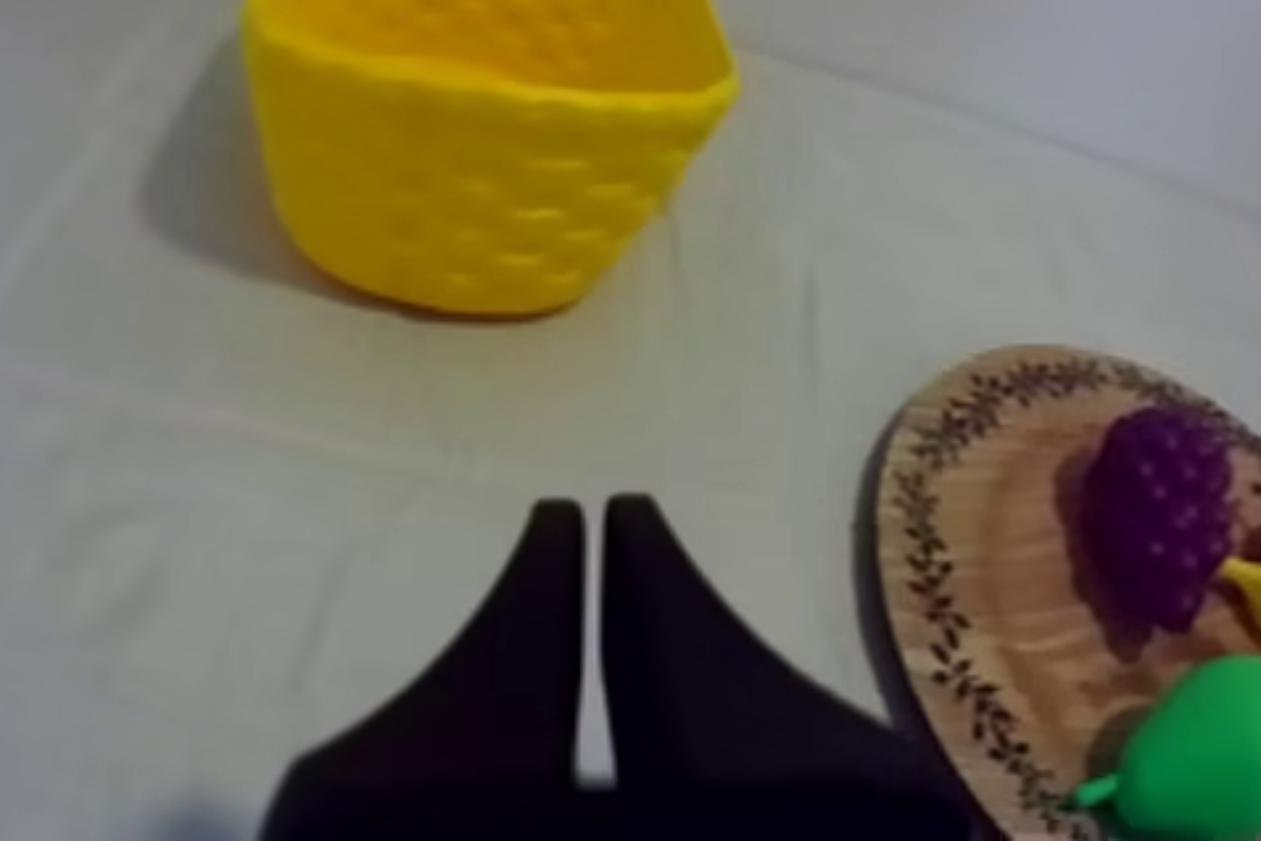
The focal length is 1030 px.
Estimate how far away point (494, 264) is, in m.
0.399
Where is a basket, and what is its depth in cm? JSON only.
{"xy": [484, 83], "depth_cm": 33.4}
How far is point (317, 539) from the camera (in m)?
0.335
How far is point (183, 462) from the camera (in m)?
0.346
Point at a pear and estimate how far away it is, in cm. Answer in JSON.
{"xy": [1222, 750], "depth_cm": 27.4}
